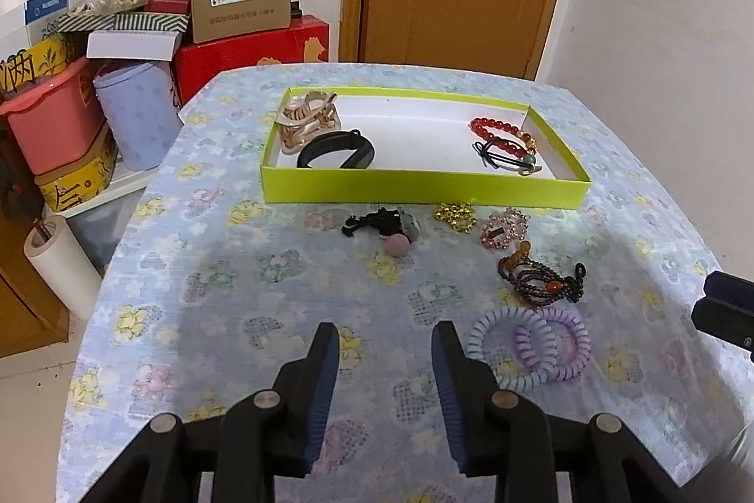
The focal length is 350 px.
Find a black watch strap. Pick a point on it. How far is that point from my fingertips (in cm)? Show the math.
Where the fingertips would meet: at (383, 331), depth ≈ 13.1 cm
Black watch strap: at (339, 140), depth ≈ 30.2 cm
Ahead = object depth - fingertip depth = 30.2 - 13.1 = 17.1 cm
Right of the fingertips ≈ -3.9 cm
Down from the fingertips ≈ -12.3 cm
Total distance = sqrt(ahead^2 + right^2 + down^2) = sqrt(17.1^2 + (-3.9)^2 + (-12.3)^2) = 21.4 cm
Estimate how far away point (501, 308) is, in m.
0.199
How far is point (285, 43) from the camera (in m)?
0.745
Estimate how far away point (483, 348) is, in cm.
19.0
